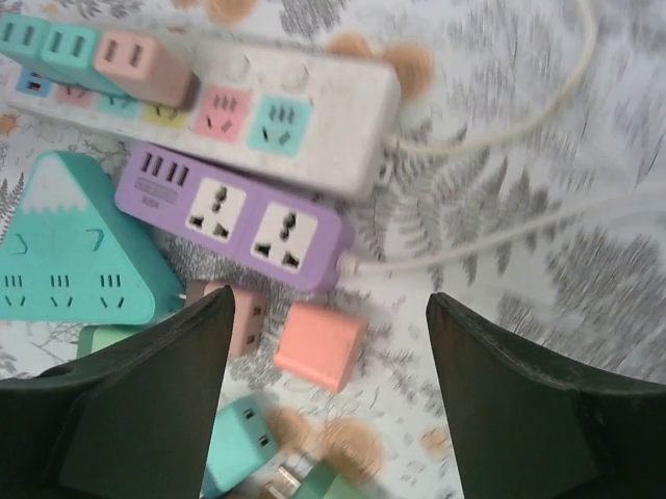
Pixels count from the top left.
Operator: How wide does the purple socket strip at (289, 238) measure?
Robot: approximately 0.048 metres
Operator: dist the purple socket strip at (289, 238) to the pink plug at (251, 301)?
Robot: approximately 0.046 metres
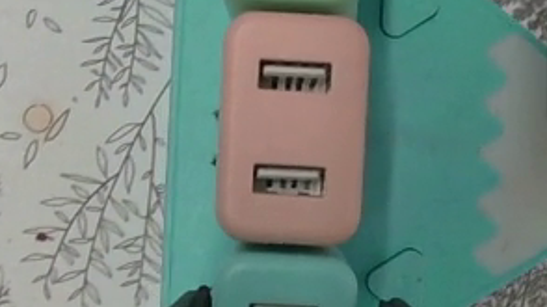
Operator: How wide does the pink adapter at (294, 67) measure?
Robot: approximately 0.025 metres
